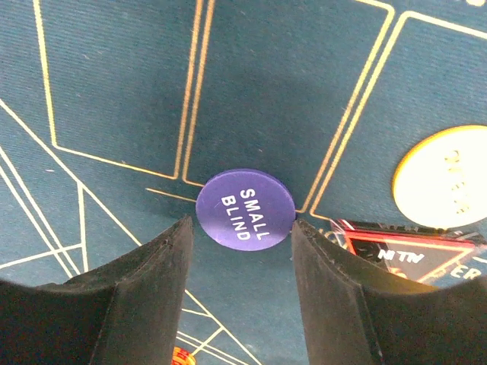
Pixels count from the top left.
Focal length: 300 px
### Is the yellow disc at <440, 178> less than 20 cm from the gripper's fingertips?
yes

